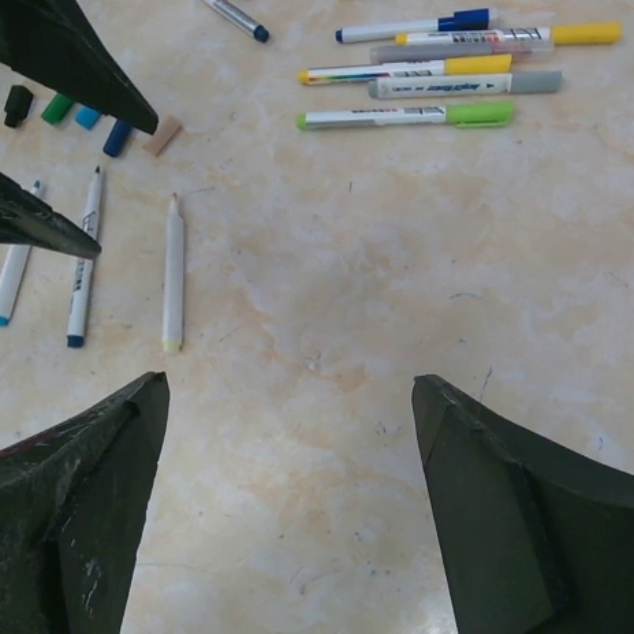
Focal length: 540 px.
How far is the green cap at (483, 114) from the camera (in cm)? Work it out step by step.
Real span ≈ 4.1 cm
Endpoints: (445, 116), (512, 113)
Apparent span = sqrt((512 - 445)^2 + (116 - 113)^2) = 67 px
Depth = focal length * real span / apparent span = 540 * 4.1 / 67 = 33.0 cm
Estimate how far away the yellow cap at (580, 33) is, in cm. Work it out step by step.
Real span ≈ 4.1 cm
Endpoints: (552, 34), (620, 32)
Apparent span = sqrt((620 - 552)^2 + (34 - 32)^2) = 68 px
Depth = focal length * real span / apparent span = 540 * 4.1 / 68 = 32.6 cm
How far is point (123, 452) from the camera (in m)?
0.110
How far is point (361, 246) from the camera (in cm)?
34.2
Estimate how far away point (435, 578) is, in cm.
28.5
